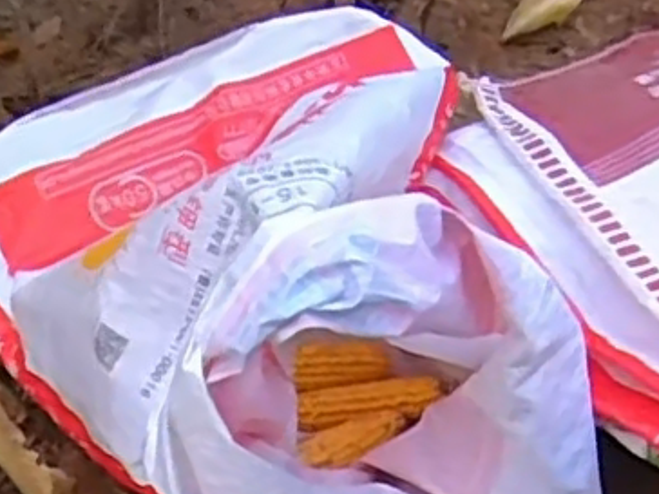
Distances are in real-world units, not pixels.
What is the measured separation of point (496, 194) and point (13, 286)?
18.56 inches

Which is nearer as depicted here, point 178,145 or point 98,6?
point 178,145

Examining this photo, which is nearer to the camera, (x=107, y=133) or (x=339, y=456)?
(x=339, y=456)

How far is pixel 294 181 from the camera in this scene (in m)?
0.672

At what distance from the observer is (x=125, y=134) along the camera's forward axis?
100.8 cm

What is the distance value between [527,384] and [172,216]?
28.3 centimetres

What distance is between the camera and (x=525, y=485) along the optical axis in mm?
784

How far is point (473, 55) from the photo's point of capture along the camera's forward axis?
1577 millimetres

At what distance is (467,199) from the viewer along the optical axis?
95.0 centimetres

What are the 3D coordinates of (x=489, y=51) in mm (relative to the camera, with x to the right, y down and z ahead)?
(250, -305, 1574)

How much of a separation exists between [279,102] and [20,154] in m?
0.261

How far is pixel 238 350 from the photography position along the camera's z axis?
59.9cm

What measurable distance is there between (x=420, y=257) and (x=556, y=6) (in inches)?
49.12

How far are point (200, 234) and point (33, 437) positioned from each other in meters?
0.361

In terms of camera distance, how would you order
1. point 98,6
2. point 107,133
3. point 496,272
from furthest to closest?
point 98,6, point 107,133, point 496,272

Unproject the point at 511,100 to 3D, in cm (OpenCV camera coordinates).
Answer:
(18.4, -14.8, 102.3)

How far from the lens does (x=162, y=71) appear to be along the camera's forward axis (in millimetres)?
1059

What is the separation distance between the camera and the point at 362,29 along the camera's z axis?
104.9 cm

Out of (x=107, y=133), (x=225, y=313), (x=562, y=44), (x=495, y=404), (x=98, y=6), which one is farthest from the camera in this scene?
(x=562, y=44)

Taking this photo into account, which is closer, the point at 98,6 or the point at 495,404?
the point at 495,404

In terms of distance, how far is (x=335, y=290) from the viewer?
58.7 centimetres

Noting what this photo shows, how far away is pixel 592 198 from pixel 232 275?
395 mm

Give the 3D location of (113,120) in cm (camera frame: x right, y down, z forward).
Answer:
(-21.5, -12.6, 101.2)
